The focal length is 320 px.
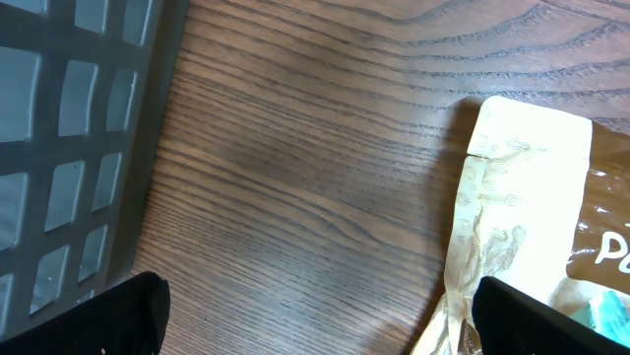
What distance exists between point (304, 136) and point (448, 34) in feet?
0.28

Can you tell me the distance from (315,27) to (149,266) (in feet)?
0.58

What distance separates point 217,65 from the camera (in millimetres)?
175

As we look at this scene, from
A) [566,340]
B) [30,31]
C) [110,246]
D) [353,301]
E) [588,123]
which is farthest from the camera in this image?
[353,301]

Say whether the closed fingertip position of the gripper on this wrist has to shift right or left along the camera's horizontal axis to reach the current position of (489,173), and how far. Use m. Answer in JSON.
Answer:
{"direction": "right", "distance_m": 0.072}

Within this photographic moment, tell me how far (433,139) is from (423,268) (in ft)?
0.23

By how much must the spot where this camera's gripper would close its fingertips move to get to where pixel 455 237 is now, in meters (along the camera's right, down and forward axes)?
(0.062, -0.008, 0.046)

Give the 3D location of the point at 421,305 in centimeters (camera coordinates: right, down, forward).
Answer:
(5.9, 7.1, 17.9)

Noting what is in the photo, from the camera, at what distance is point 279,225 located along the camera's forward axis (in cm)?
18.5

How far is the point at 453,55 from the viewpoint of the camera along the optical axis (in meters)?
0.15

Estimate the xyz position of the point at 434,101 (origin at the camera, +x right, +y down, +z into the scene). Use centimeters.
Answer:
(5.9, -3.9, 16.0)

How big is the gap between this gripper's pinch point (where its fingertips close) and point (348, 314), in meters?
0.10

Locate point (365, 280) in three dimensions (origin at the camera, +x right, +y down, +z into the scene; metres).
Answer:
(0.028, 0.058, 0.182)

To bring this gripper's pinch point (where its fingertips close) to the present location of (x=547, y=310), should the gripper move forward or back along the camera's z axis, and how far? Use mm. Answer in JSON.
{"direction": "back", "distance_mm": 24}

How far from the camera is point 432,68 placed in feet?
0.52

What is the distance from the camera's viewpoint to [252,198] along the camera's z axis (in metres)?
0.18

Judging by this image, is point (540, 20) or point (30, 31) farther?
point (540, 20)

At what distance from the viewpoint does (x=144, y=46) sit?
0.441 feet

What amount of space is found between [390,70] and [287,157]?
0.07 meters

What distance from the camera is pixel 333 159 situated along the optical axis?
173 mm

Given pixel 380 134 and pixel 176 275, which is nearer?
pixel 380 134

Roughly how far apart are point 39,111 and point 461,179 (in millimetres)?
151

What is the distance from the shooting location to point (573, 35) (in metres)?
0.14

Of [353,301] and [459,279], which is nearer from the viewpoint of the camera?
[459,279]

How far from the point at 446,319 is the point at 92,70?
0.20 metres

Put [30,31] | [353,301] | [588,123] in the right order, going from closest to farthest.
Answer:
[30,31], [588,123], [353,301]

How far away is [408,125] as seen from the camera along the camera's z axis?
164mm
